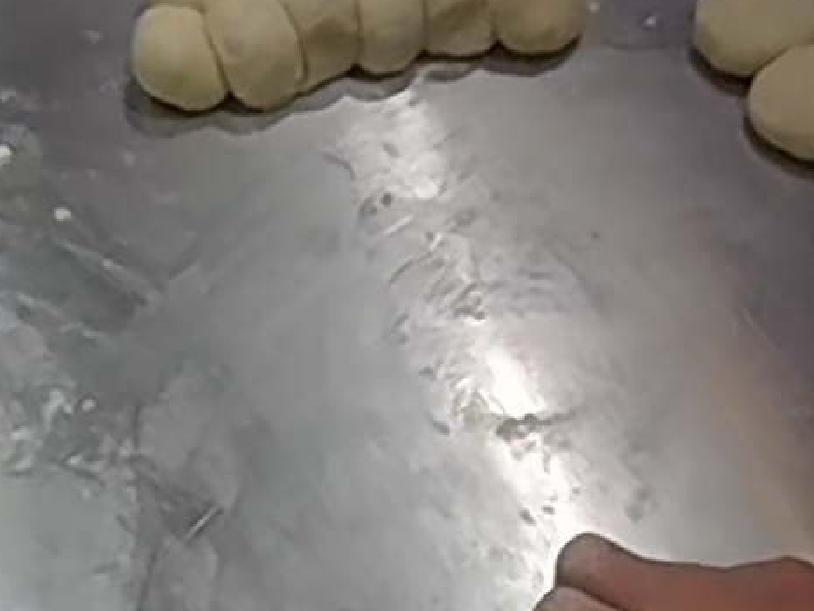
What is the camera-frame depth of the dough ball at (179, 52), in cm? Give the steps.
Edge pixels: (180, 6), (180, 111)
Physical size across the view ≈ 4.7 cm
Apparent size = 111 - 6 = 105 px
Focal length ≈ 1350 px
Depth = focal length · physical size / apparent size = 1350 · 4.7 / 105 = 60.4 cm
